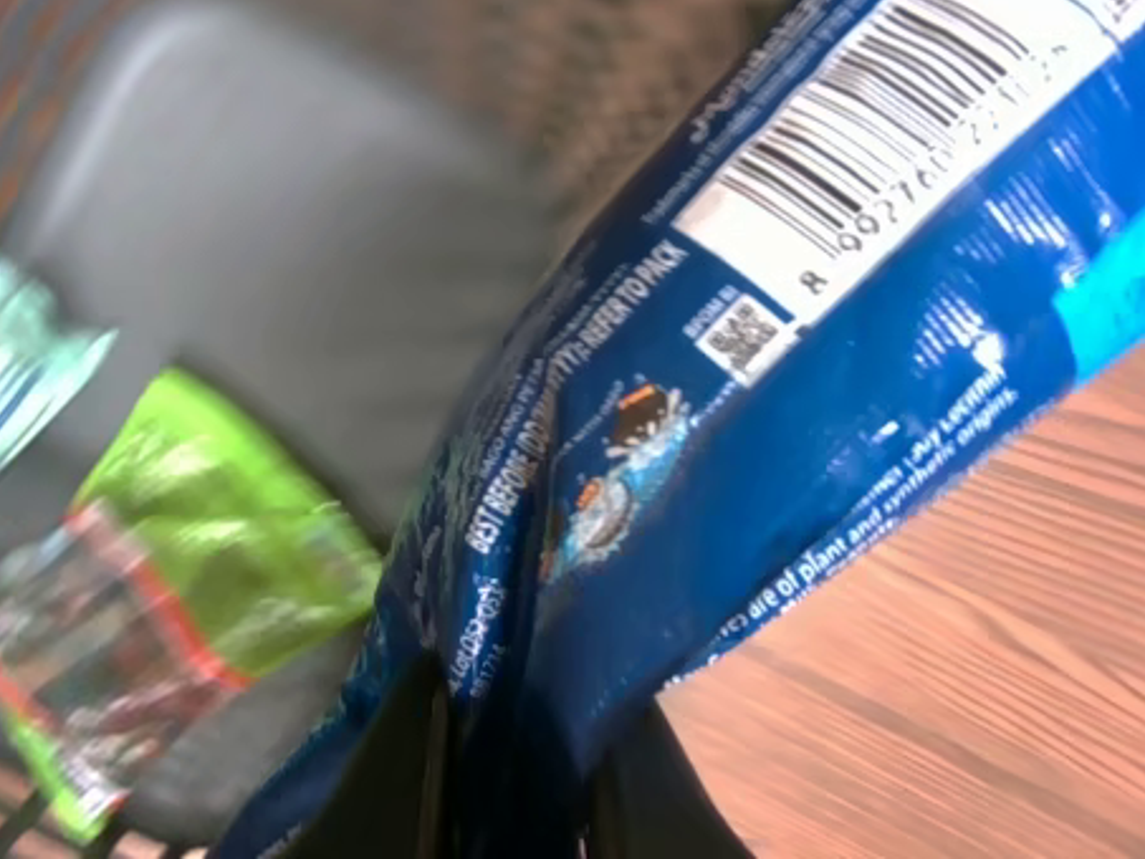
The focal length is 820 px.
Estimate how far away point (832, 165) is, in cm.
8.4
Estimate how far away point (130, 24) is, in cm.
36.1
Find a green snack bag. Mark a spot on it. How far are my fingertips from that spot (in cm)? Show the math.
Where the fingertips would meet: at (497, 697), depth ≈ 9.5 cm
Green snack bag: at (203, 572), depth ≈ 36.9 cm
Forward = object depth − fingertip depth = 36.9 − 9.5 = 27.4 cm
Right of the fingertips ≈ -13.5 cm
Down from the fingertips ≈ 4.1 cm
Total distance = √(forward² + right² + down²) = √(27.4² + (-13.5)² + 4.1²) = 30.8 cm
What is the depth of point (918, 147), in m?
0.082
